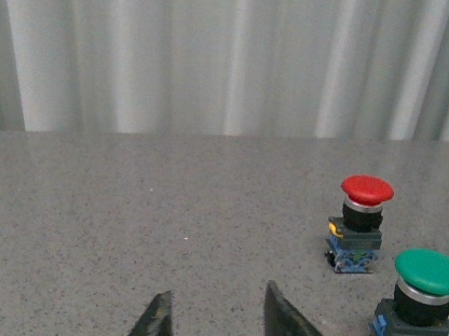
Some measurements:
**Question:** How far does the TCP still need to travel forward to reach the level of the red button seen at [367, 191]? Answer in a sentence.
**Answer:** I'd say 8.3 inches.

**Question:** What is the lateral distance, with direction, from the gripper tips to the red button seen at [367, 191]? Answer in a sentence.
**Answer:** It's 5.5 inches right.

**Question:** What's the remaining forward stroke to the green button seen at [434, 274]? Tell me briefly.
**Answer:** The green button seen at [434, 274]: 4.4 inches.

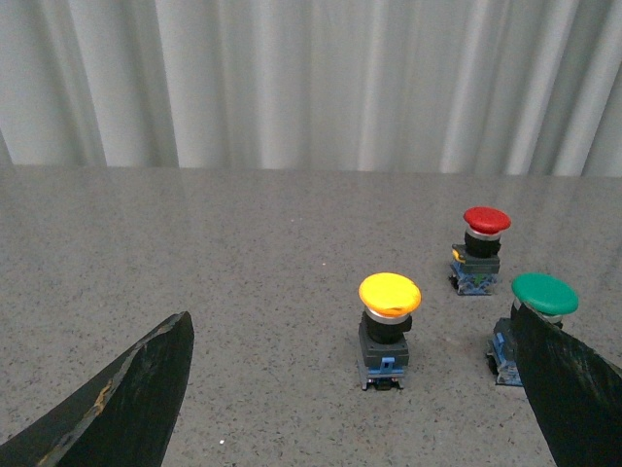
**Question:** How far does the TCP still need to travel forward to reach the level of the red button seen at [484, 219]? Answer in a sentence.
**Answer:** I'd say 8.5 inches.

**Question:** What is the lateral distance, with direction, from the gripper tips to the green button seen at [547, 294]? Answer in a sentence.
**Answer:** It's 5.6 inches right.

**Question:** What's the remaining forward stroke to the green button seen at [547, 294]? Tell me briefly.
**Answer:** The green button seen at [547, 294]: 4.6 inches.

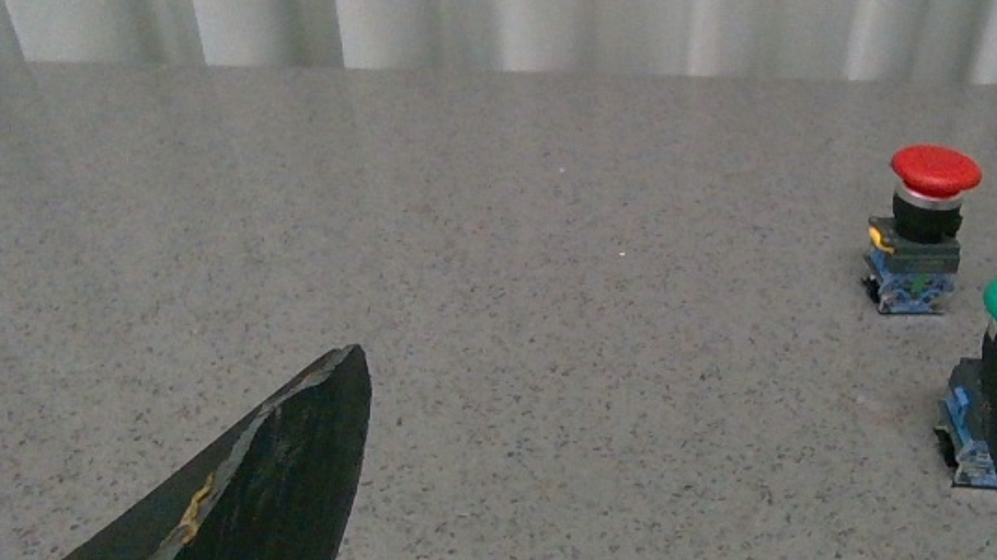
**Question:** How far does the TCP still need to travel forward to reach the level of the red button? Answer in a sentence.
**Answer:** I'd say 8.4 inches.

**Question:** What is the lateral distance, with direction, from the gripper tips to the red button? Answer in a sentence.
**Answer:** It's 5.6 inches right.

